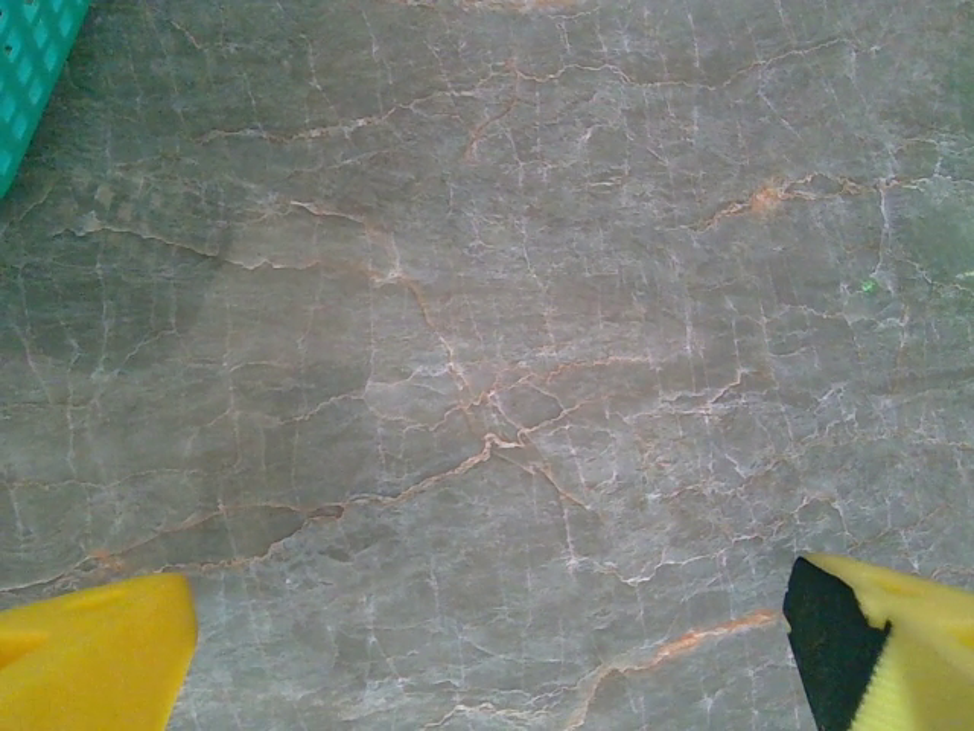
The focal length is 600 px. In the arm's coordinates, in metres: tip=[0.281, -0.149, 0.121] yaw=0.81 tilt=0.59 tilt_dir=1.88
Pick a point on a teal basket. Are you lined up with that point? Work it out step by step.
Teal basket: at (31, 63)
Spot straight below the gripper: (390, 493)
Error right in the picture ≈ -0.096 m
Error up in the picture ≈ 0.120 m
Picture right, in the arm's axes = (cos(yaw), sin(yaw)) = (cos(0.81), sin(0.81)) = (0.689, 0.724)
Picture up, in the arm's axes = (-sin(yaw), cos(yaw)) = (-0.724, 0.689)
Move = error right × picture right + error up × picture up = -0.096 × (0.689, 0.724) + 0.120 × (-0.724, 0.689) = (-0.153, 0.013) m
Target = tip + move = (0.281, -0.149) + (-0.153, 0.013) = (0.128, -0.136) m
Distance to move = √((-0.153)² + 0.013²) = 0.154 m
Lined up (within 0.02 m)? 0.154 ≥ 0.02, so no
